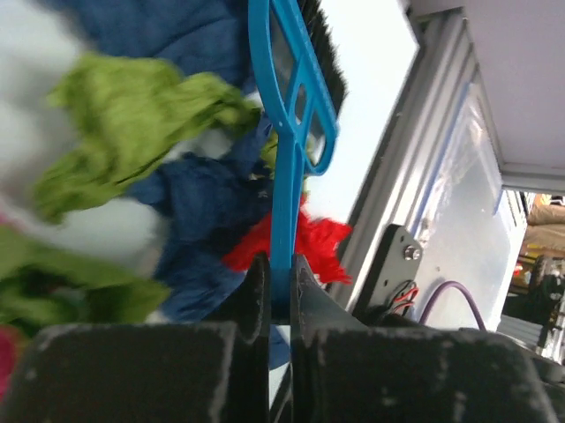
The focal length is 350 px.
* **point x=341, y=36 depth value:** 20.3 centimetres
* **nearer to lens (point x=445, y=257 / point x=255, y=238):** point x=255, y=238
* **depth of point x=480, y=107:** 39.9 centimetres
